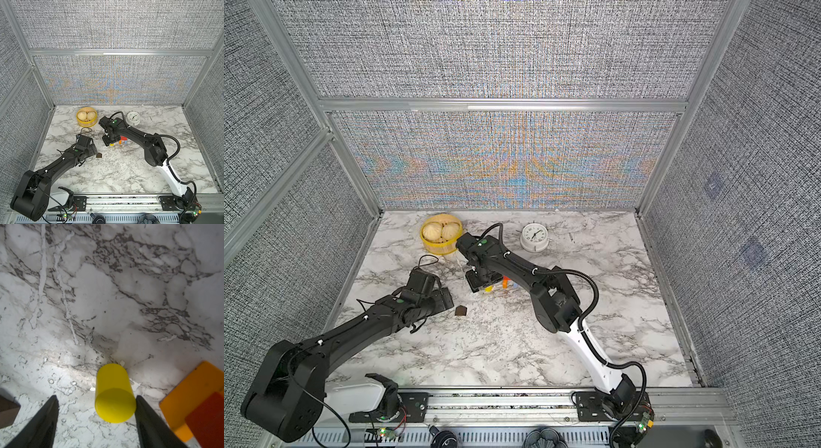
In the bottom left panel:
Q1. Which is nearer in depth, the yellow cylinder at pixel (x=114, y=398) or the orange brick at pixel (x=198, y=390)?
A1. the yellow cylinder

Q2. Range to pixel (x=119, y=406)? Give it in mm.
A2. 89 mm

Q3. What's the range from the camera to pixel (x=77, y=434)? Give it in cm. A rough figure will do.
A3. 14 cm

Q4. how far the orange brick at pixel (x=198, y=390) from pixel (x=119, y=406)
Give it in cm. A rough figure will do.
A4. 6 cm

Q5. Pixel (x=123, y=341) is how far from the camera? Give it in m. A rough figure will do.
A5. 0.11 m

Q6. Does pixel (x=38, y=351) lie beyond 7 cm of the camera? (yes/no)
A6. yes

